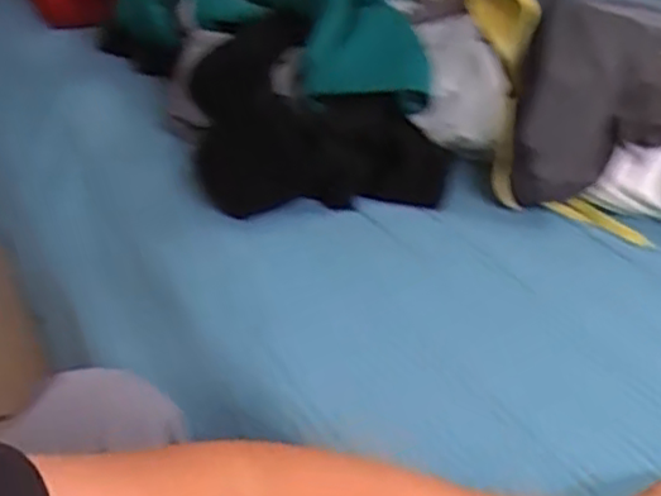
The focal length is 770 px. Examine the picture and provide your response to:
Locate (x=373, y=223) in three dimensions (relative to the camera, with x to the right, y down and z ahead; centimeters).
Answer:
(4.8, -2.7, 85.0)

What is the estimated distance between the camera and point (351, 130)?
0.873 meters

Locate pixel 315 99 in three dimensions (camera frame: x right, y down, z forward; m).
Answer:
(-0.016, -0.161, 0.838)

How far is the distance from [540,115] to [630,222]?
152 millimetres

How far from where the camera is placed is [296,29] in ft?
3.004

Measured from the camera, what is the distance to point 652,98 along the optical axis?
2.967 feet

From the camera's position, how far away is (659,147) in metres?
0.841

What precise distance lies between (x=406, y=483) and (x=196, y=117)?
649 mm

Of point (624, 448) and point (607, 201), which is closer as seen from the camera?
point (624, 448)

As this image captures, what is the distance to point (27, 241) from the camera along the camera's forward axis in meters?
1.069

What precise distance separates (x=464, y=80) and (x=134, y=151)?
0.415m

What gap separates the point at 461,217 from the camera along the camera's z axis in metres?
0.837

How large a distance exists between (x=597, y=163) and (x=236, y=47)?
44.4cm

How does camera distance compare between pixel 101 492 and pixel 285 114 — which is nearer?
pixel 101 492

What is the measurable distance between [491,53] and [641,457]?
498 millimetres

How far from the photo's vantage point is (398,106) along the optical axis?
2.817 feet

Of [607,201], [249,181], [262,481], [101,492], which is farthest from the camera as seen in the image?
[249,181]

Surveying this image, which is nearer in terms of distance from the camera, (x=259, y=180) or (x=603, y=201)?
(x=603, y=201)

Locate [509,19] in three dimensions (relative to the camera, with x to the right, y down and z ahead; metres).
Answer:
(0.202, -0.257, 0.868)

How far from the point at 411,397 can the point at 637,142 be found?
37.3cm

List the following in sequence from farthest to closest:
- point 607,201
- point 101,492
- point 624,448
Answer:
point 607,201 > point 624,448 > point 101,492

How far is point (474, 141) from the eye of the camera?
0.885 m

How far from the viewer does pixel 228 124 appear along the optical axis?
91.7 centimetres
